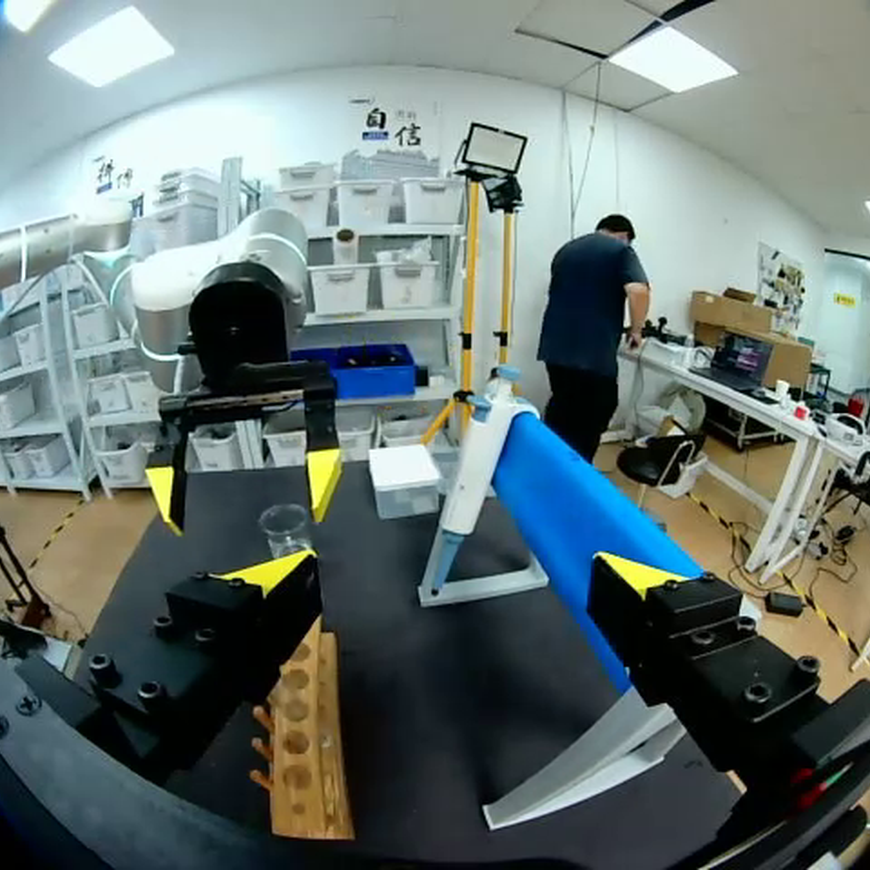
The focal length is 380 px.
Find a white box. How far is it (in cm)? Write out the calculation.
Pixel: (403, 472)
Endpoints: (374, 485), (440, 475)
Apparent span = √((440 − 374)² + (485 − 475)²) = 67 px
Real span ≈ 10.5 cm
Distance = focal length × real span / apparent span = 380 × 10.5 / 67 = 59.6 cm
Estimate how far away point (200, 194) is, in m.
1.354
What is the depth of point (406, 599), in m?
0.440
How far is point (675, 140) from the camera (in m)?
2.156
